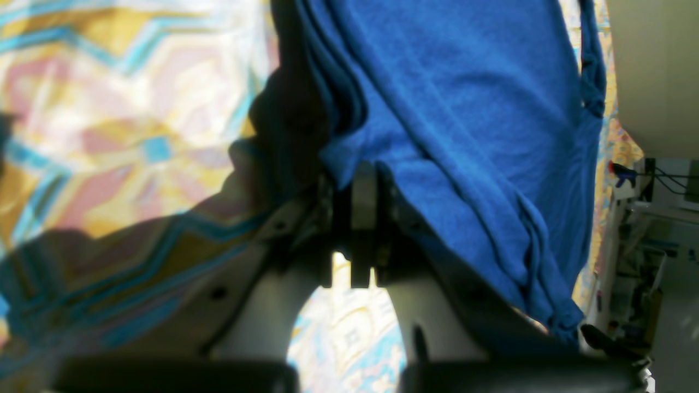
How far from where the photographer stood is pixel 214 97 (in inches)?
3.99

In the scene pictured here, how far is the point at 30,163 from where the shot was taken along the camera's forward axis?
0.241ft

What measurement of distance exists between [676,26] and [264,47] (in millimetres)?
798

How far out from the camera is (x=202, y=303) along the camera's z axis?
0.198 ft

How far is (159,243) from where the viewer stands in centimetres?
9.4

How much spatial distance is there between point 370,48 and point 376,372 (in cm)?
17.5

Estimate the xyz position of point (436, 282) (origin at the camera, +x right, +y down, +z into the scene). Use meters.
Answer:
(0.018, 0.019, 0.067)

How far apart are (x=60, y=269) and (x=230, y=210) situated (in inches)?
1.87

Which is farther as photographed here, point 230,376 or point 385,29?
point 385,29

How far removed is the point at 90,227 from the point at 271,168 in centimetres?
5.8

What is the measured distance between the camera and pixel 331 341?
14.9cm

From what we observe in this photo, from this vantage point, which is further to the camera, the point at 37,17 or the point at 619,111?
the point at 619,111

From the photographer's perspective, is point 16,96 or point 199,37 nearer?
point 16,96

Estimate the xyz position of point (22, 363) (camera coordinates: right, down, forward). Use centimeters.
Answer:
(-8.7, 4.3, 7.5)

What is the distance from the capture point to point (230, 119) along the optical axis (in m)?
0.11

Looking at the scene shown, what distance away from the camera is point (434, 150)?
169mm

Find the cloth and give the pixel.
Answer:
(464,109)

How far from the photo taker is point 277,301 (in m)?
0.08
